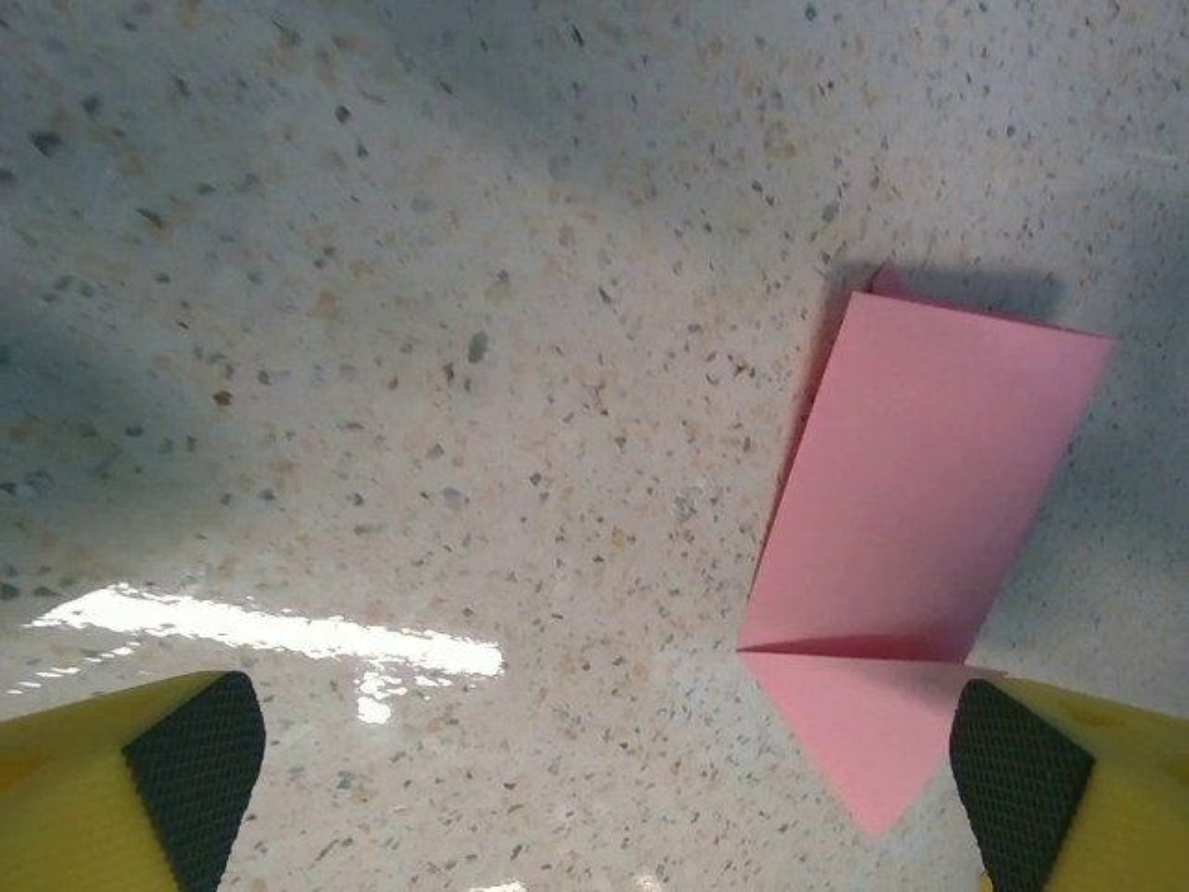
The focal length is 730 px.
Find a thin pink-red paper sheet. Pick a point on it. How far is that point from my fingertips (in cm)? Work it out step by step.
Where the fingertips would meet: at (604, 710), depth ≈ 9.3 cm
Thin pink-red paper sheet: at (948, 409), depth ≈ 19.0 cm
Ahead = object depth - fingertip depth = 19.0 - 9.3 = 9.7 cm
Right of the fingertips ≈ 9.2 cm
Down from the fingertips ≈ -4.4 cm
Total distance = sqrt(ahead^2 + right^2 + down^2) = sqrt(9.7^2 + 9.2^2 + (-4.4)^2) = 14.1 cm
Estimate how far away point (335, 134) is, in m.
0.105
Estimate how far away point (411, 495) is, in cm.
13.0
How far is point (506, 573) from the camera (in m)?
0.146
